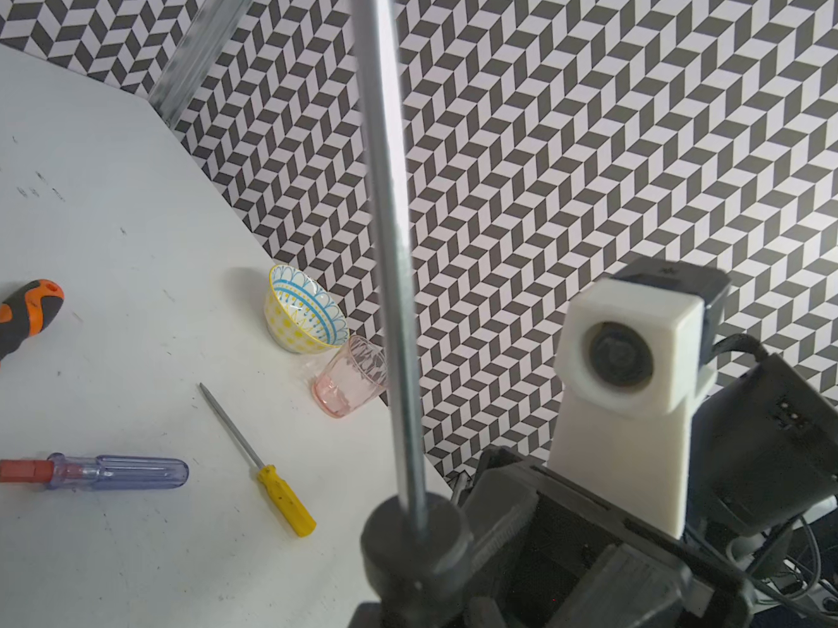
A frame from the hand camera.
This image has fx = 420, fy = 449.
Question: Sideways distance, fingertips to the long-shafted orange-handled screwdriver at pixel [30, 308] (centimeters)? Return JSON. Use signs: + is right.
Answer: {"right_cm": -25.2}

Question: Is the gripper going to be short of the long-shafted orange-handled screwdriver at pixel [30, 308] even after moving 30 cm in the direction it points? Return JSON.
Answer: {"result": false}

